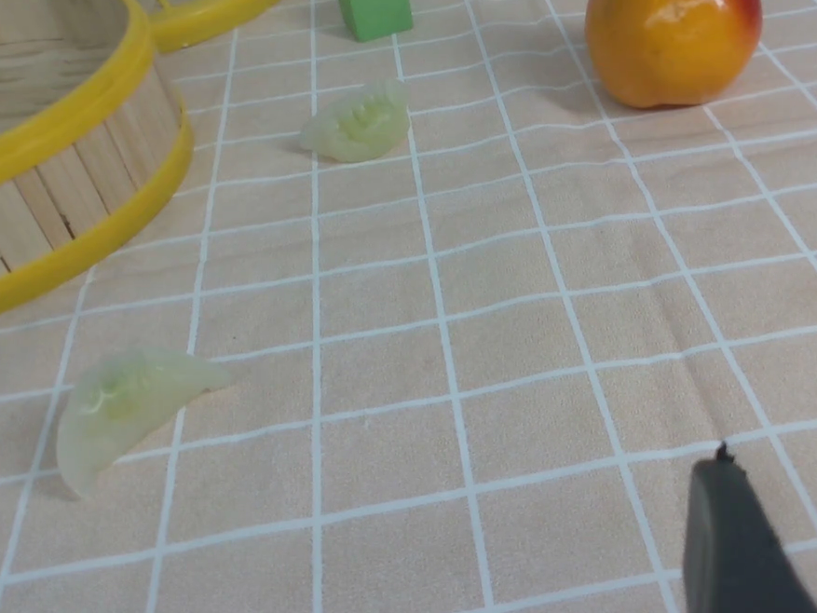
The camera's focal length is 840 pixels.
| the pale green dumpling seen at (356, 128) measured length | 5.2 cm |
